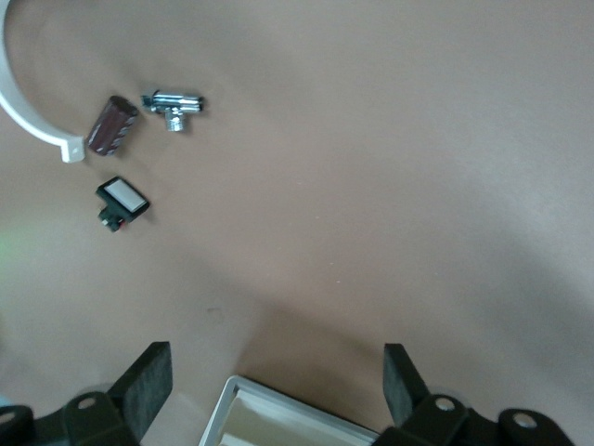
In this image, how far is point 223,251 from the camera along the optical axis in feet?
1.431

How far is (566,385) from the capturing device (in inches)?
16.99

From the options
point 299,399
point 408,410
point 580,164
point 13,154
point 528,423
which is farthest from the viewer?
point 299,399

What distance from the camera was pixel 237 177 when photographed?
1.286 feet

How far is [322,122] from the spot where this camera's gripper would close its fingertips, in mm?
252

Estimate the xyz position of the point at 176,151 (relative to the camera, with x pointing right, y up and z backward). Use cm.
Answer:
(-13.5, 8.2, -39.2)

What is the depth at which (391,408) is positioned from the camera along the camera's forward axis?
0.139 meters

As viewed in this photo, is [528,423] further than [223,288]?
No

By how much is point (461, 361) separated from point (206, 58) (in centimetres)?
45.1

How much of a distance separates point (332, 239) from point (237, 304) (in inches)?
6.28

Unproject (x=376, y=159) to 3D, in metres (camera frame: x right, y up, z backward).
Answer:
(0.076, 0.067, -0.358)

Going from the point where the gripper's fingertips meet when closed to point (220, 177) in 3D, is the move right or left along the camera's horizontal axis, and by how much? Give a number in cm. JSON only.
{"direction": "left", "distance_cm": 7.7}

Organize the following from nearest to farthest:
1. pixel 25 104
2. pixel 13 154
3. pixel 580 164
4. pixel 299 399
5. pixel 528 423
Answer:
pixel 528 423 → pixel 580 164 → pixel 25 104 → pixel 13 154 → pixel 299 399

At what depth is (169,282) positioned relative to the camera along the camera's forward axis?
0.471m

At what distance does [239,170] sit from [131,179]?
13.5 cm

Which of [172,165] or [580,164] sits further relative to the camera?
[172,165]

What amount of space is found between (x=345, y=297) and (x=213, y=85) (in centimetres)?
27.7

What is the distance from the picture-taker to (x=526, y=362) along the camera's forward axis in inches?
16.86

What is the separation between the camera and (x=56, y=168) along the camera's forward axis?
1.405 feet

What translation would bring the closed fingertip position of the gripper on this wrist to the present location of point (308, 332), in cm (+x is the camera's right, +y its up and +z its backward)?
(2.1, -7.4, -30.1)

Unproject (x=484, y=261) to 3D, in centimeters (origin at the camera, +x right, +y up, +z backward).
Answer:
(19.8, -3.7, -38.4)

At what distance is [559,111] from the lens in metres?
0.313

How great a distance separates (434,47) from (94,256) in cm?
46.7

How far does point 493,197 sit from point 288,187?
0.207m

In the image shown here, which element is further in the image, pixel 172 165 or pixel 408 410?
pixel 172 165

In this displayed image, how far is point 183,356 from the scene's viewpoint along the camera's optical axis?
52.5 cm

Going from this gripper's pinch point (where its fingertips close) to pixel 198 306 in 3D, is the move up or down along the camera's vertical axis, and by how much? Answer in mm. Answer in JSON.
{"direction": "down", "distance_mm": 43}
